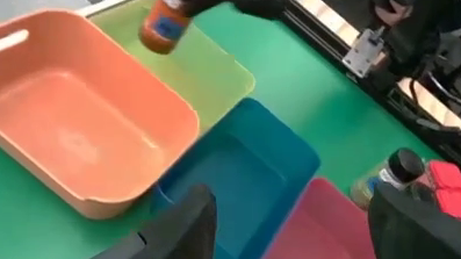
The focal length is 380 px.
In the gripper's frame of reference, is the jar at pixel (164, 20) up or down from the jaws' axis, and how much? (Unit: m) up: 0.037
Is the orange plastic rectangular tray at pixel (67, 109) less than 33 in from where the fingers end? yes
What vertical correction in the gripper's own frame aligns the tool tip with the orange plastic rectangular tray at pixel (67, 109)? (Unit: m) down: 0.058
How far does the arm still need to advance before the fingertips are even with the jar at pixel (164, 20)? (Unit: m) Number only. 0.315
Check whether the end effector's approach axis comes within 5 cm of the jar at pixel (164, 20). no
